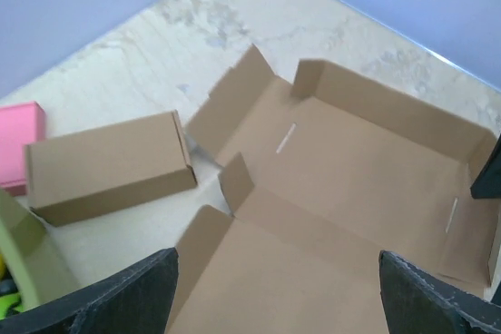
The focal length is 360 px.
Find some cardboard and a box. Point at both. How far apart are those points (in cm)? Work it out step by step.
Cardboard: at (349, 171), depth: about 49.9 cm
Box: at (89, 173), depth: about 40.8 cm
Gap in the image plane: about 31.6 cm
Depth gap = 49.9 - 40.8 = 9.1 cm
Straight-line distance = sqrt(gap in the image plane^2 + depth gap^2) = sqrt(31.6^2 + 9.1^2) = 32.9 cm
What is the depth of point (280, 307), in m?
0.411
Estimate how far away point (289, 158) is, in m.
0.500
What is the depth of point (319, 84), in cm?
53.8
